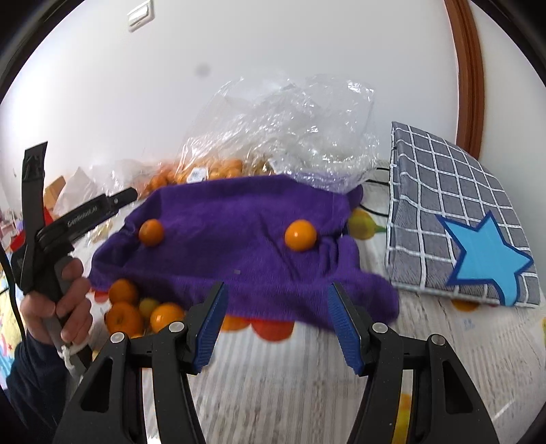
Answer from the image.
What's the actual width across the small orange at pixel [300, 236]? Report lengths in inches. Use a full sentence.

Side to side, the width of the small orange at pixel [300, 236] is about 1.3 inches.

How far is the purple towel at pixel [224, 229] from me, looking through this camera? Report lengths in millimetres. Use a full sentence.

Measured from the camera, the purple towel at pixel [224, 229] is 284 millimetres away.

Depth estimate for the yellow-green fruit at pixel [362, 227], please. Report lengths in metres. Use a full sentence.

Along the camera's viewing axis, the yellow-green fruit at pixel [362, 227] is 0.258 metres out.

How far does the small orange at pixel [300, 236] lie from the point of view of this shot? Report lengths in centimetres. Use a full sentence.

The small orange at pixel [300, 236] lies at roughly 21.8 centimetres from the camera.

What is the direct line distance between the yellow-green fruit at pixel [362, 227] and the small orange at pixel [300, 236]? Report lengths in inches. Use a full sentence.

The straight-line distance between the yellow-green fruit at pixel [362, 227] and the small orange at pixel [300, 236] is 3.8 inches.

